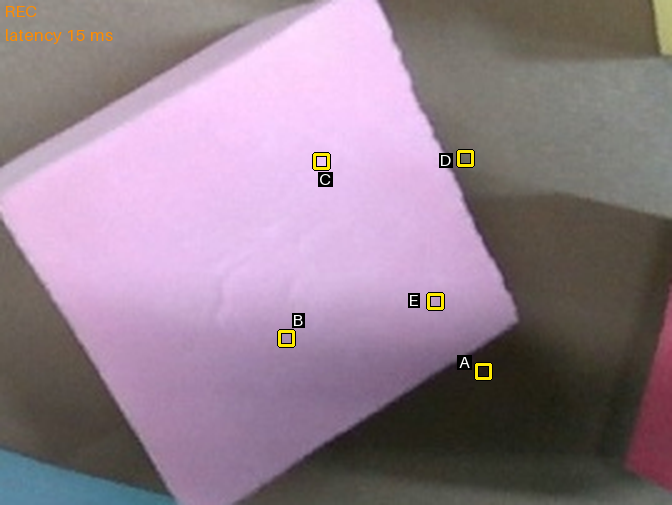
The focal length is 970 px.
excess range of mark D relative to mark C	7.4 centimetres
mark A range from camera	22.8 centimetres
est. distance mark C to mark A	10.0 centimetres
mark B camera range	14.7 centimetres
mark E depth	15.4 centimetres
